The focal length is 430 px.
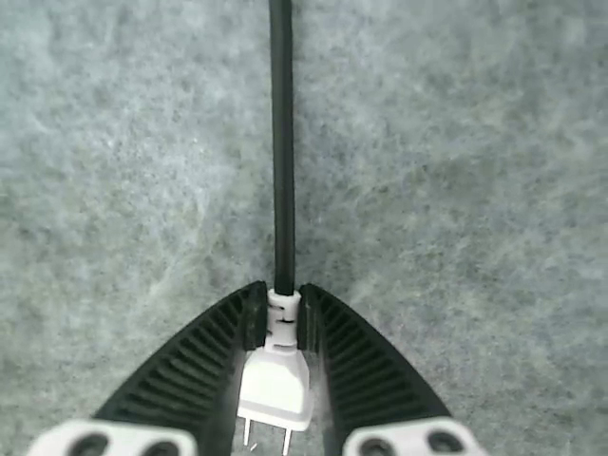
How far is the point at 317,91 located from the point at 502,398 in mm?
109

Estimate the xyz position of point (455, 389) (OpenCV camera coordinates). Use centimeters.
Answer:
(4.4, 5.1, 13.4)

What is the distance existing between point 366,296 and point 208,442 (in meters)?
0.064

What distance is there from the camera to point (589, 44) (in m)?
0.108

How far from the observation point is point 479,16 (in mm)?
107

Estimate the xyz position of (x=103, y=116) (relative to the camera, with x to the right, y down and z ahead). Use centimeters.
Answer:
(-5.6, -3.0, 11.4)

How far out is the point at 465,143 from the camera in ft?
0.375

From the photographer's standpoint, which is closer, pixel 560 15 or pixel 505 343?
pixel 560 15

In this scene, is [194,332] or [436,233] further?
[436,233]

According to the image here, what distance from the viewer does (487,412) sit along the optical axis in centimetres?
13.6

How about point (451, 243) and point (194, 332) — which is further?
point (451, 243)

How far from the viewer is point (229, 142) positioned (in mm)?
115

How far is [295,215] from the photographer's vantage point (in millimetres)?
120

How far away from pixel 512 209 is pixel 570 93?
3.3 centimetres

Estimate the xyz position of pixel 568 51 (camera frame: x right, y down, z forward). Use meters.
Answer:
(0.064, -0.045, 0.108)

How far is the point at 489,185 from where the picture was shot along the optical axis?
117 mm

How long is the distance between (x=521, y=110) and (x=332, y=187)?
53mm

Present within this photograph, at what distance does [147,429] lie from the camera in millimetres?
73

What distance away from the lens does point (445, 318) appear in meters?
0.128

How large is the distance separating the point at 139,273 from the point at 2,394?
65 mm

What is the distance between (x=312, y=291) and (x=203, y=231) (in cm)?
3.5
